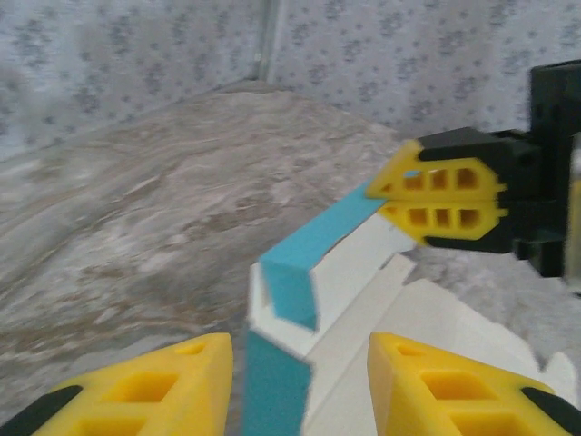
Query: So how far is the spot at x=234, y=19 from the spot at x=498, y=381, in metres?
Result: Approximately 0.735 metres
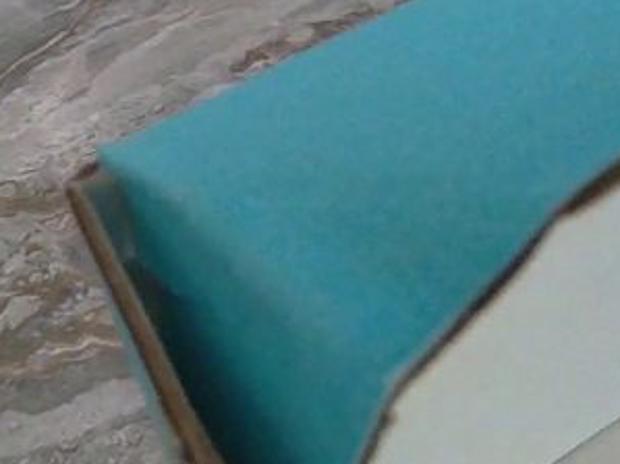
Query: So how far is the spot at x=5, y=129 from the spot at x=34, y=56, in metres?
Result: Approximately 0.037 metres
